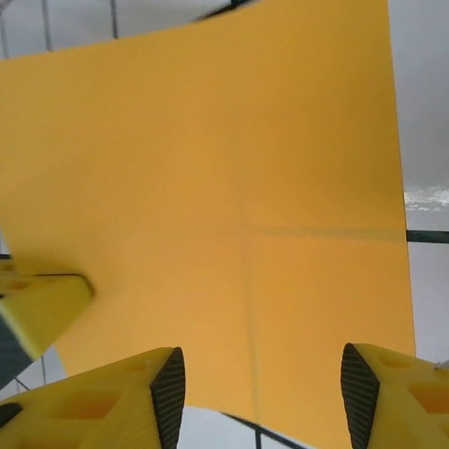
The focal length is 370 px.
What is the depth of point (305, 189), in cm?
14.9
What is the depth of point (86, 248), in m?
0.19
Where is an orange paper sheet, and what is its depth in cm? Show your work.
Location: (206, 167)
Edge pixels: (169, 30), (198, 405)
Size in pixels = √((198 − 169)² + (405 − 30)²) = 376 px
Real size ≈ 20.7 cm
Distance from the camera = focal length × real size / size in pixels = 370 × 20.7 / 376 = 20.4 cm
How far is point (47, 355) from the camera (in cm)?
37.4
